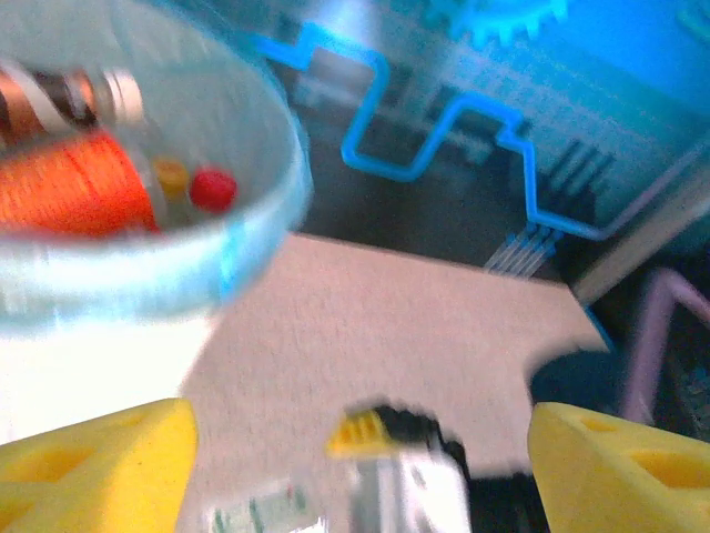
What distance is the thing at 211,187 from the camera at? Use mm. A rough figure will do. Write numbers in words.
two hundred eighty-six millimetres
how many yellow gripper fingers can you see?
two
I need the width of the thing at 211,187. Use mm. A rough figure will do. Write numbers in words.
thirty-one millimetres
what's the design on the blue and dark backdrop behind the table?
it has a bright blue zigzag line and gear shapes on it.
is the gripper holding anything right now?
no, the gripper is open with nothing between its fingers.
